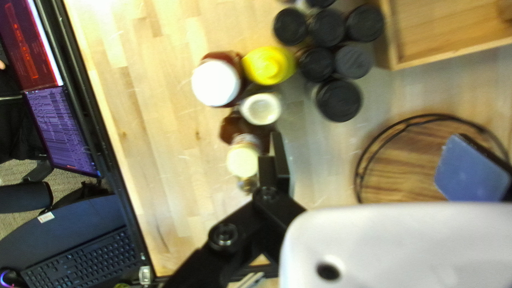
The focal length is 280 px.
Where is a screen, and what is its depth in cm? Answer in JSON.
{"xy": [61, 128], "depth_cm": 53.0}
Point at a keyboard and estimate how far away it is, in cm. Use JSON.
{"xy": [80, 259], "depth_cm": 84.0}
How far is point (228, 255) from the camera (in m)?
0.091
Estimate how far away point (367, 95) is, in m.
0.469
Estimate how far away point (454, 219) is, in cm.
7.5
